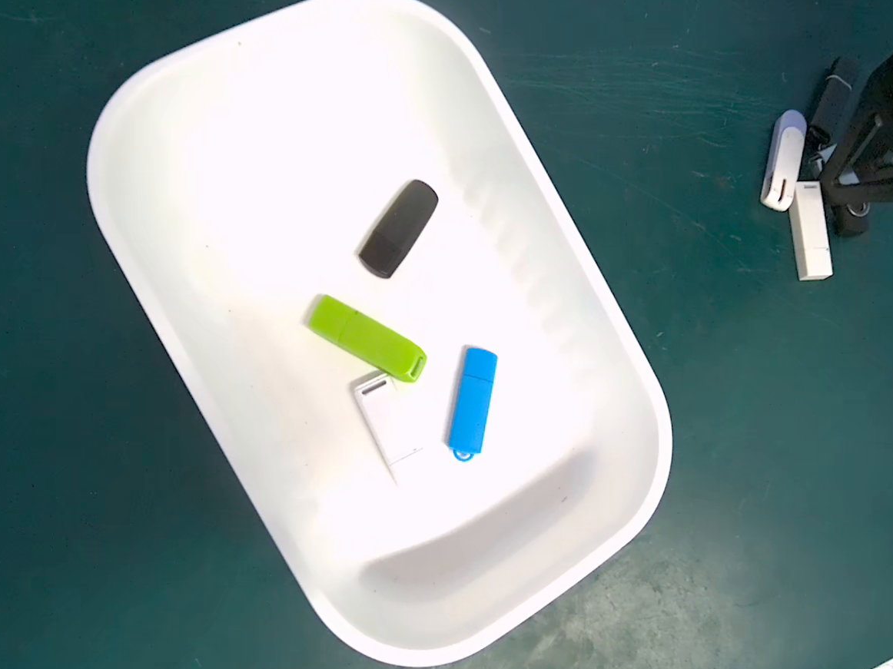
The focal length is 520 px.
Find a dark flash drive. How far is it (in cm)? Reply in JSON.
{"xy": [399, 226], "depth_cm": 25.7}
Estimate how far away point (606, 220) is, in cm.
29.3
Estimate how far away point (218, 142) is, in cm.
21.8
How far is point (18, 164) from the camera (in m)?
0.238
